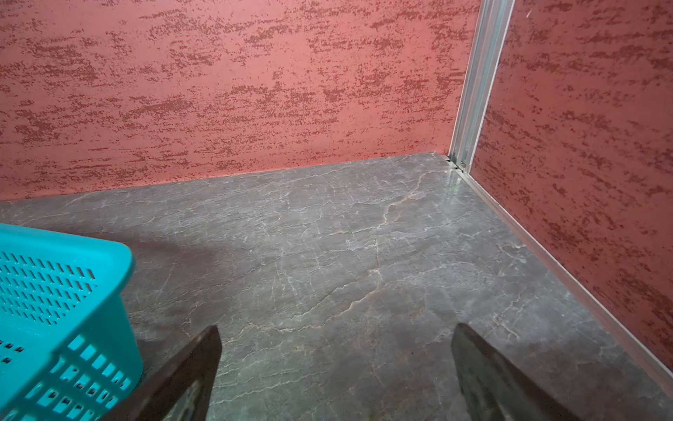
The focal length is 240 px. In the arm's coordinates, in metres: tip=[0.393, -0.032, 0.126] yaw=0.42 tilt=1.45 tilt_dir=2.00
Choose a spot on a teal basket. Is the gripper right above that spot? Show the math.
Teal basket: at (71, 363)
Where the gripper would land: below the image
Gap right in the image ≈ -0.154 m
Gap up in the image ≈ 0.014 m
Image right, in the arm's axes = (cos(yaw), sin(yaw)) = (cos(0.42), sin(0.42)) = (0.913, 0.408)
Image up, in the arm's axes = (-sin(yaw), cos(yaw)) = (-0.408, 0.913)
Move = gap right × image right + gap up × image up = -0.154 × (0.913, 0.408) + 0.014 × (-0.408, 0.913) = (-0.146, -0.050) m
New position = tip + move = (0.393, -0.032) + (-0.146, -0.050) = (0.247, -0.082) m
Length of the move = √((-0.146)² + (-0.050)²) = 0.154 m
Lined up (within 0.02 m)? 0.154 ≥ 0.02, so no
